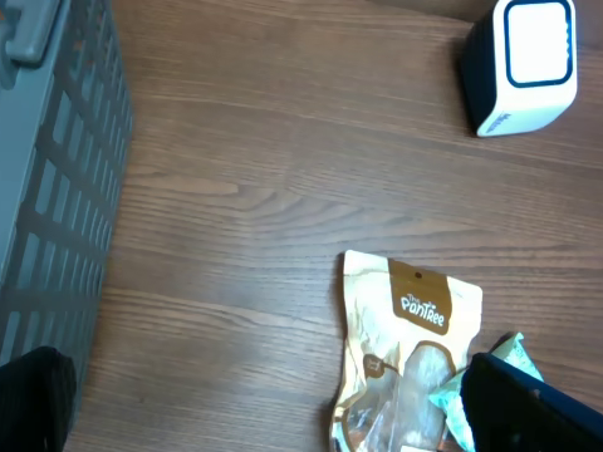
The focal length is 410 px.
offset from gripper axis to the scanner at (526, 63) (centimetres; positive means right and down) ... [25.7, -4.2]
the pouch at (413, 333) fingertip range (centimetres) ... 30.9
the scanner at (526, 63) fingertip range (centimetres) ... 44.1
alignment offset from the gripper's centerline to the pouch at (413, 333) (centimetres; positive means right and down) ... [13.5, 17.5]
